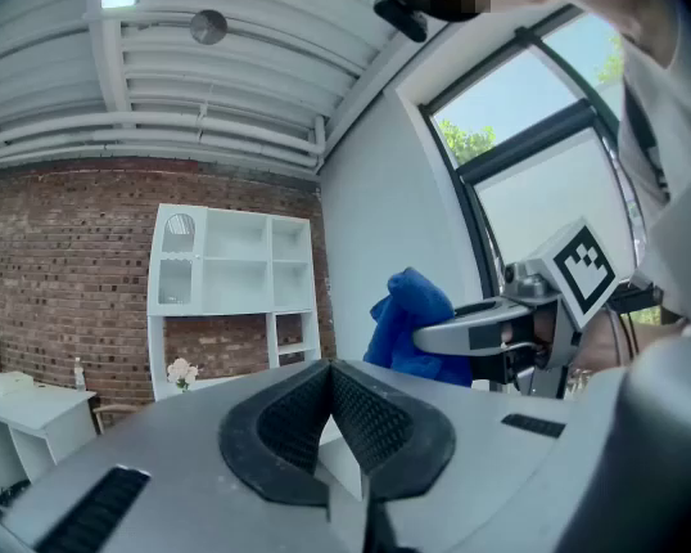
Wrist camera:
What's the depth of the cloth at (x=406, y=320) in this frame? Reply in plain English.
The camera's distance to the cloth at (x=406, y=320) comes out to 17.6 cm.
Which of the two, the spot at (x=278, y=106) or the spot at (x=149, y=237), is further from the camera? Reply in plain English.
Out of the spot at (x=278, y=106) and the spot at (x=149, y=237), the one further from the camera is the spot at (x=278, y=106).
How far apart are the cloth at (x=406, y=320) and the spot at (x=278, y=106) in real space, point to point? Reply in plain English.
Taking depth into account, the cloth at (x=406, y=320) and the spot at (x=278, y=106) are 188.4 cm apart.
I need the actual distance from the spot at (x=280, y=255) to the spot at (x=149, y=237), not the on-screen one. Reply in plain English.
The distance of the spot at (x=280, y=255) from the spot at (x=149, y=237) is about 97.1 cm.
Say how far the spot at (x=271, y=358) is from the spot at (x=279, y=241). Reply in plain English.
The Euclidean distance from the spot at (x=271, y=358) to the spot at (x=279, y=241) measures 85.2 cm.
Looking at this photo, what's the depth of the spot at (x=279, y=241)? Reply in plain English.
Looking through the camera, the spot at (x=279, y=241) is about 141.2 cm away.
I need the actual distance from the spot at (x=231, y=365) to the spot at (x=367, y=216), not the on-screen one. Reply in plain English.
The spot at (x=231, y=365) and the spot at (x=367, y=216) sit about 141.3 cm from each other.
